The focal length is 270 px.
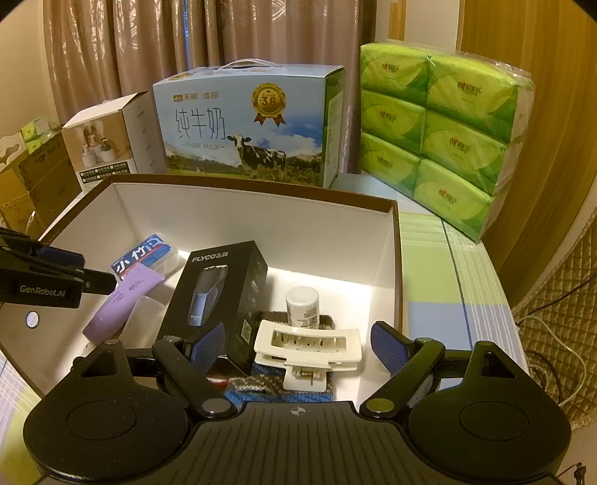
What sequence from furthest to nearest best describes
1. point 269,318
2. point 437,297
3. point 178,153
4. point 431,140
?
point 178,153, point 431,140, point 437,297, point 269,318

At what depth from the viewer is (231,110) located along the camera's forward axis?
0.31 metres

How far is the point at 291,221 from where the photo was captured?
0.26 meters

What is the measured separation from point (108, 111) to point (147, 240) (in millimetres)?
210

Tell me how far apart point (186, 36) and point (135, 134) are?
29.39 inches

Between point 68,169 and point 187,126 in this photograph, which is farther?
point 68,169

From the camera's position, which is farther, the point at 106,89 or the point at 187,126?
the point at 106,89

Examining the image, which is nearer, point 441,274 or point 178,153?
point 441,274

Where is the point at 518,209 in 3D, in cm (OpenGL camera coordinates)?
(49.8, 10.6, -46.9)

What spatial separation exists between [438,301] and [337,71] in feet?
1.00

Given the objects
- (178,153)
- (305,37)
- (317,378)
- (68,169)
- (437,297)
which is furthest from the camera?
(68,169)

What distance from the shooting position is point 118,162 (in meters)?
0.34

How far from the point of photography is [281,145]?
1.089 feet

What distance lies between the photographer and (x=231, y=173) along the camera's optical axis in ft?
1.25

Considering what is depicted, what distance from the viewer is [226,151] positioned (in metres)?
0.36

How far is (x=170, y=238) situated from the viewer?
1.061 feet

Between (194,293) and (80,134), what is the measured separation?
1.079ft

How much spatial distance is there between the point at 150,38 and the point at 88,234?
3.571 feet

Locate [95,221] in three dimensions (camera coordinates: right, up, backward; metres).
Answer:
(-0.239, 0.042, -0.266)

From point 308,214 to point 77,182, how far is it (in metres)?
1.14

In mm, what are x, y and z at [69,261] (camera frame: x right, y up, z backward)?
(-149, -3, -137)

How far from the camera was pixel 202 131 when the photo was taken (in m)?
0.34

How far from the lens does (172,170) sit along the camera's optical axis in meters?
0.40
